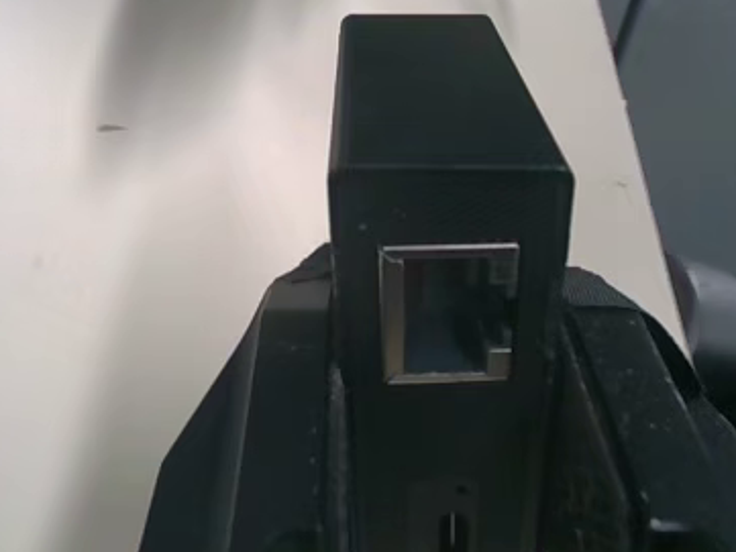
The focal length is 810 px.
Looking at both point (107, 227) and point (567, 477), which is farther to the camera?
point (107, 227)

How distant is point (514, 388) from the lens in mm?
74

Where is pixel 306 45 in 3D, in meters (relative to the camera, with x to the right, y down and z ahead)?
(-0.019, -0.072, 0.246)

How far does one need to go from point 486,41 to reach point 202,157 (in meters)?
0.12

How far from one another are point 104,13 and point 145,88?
3.2cm

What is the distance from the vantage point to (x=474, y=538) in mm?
82

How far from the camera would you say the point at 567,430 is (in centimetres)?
7.4

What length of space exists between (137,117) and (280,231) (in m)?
0.05

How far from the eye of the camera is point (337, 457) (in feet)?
0.23

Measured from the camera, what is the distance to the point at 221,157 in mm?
209

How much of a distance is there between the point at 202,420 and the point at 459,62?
0.05 meters

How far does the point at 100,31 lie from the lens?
222 mm

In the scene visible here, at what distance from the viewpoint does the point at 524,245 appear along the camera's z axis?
69mm

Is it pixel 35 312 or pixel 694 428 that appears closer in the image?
pixel 694 428

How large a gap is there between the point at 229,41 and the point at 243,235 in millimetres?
72

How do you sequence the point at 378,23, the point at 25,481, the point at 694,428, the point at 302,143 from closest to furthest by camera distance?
the point at 694,428
the point at 378,23
the point at 25,481
the point at 302,143

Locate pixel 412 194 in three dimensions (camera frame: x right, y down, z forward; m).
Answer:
(0.004, -0.007, 0.068)

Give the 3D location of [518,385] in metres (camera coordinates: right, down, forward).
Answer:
(0.014, 0.010, 0.074)

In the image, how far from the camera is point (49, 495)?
0.15 metres

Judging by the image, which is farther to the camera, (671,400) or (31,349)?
(31,349)

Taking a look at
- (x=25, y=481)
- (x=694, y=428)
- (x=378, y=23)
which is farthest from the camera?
(x=25, y=481)

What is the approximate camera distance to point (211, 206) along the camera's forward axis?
0.20 meters
